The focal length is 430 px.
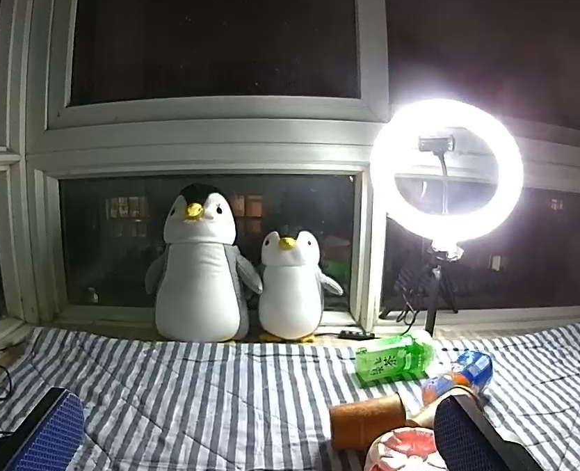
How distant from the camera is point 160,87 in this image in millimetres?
819

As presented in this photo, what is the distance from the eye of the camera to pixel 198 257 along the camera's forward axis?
30.03 inches

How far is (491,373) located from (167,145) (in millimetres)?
707

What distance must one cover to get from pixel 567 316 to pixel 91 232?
3.929ft

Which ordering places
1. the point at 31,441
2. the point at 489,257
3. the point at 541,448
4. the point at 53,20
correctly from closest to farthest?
1. the point at 31,441
2. the point at 541,448
3. the point at 53,20
4. the point at 489,257

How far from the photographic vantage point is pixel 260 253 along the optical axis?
846mm

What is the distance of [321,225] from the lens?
907mm

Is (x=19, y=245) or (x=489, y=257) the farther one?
(x=489, y=257)

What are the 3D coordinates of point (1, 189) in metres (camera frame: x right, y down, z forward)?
(-0.608, -0.109, 0.761)

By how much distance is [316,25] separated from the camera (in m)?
0.810

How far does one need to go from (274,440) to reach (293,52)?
0.706 meters

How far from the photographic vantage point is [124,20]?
79.1 cm

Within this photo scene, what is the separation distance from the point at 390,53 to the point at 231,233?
0.501 metres

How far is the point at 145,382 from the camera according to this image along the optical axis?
615 mm

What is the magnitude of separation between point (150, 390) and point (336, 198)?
1.748 ft

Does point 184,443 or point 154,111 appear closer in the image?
point 184,443

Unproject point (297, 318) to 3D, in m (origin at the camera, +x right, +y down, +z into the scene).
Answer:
(0.016, 0.158, 0.807)

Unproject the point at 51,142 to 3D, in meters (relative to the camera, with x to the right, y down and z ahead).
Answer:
(-0.498, -0.204, 0.794)

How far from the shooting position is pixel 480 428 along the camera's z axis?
88 mm

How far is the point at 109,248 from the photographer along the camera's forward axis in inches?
35.70

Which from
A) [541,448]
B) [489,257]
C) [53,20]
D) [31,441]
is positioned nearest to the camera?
[31,441]

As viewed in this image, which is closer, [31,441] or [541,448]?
[31,441]

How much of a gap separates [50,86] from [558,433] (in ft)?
3.658
